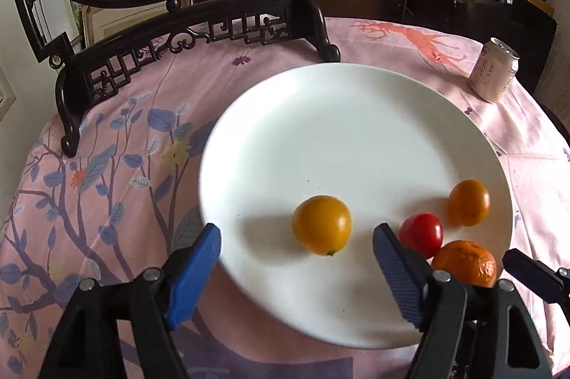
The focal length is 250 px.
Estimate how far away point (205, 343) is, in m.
0.117
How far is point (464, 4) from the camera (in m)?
1.574
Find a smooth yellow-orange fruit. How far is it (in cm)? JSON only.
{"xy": [321, 222], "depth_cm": 13.4}
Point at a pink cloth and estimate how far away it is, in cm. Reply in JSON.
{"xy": [106, 214], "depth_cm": 17.1}
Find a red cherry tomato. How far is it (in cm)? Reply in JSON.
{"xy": [421, 231], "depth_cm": 13.6}
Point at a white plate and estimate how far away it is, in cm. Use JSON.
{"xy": [367, 137], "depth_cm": 22.0}
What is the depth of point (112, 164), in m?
0.204
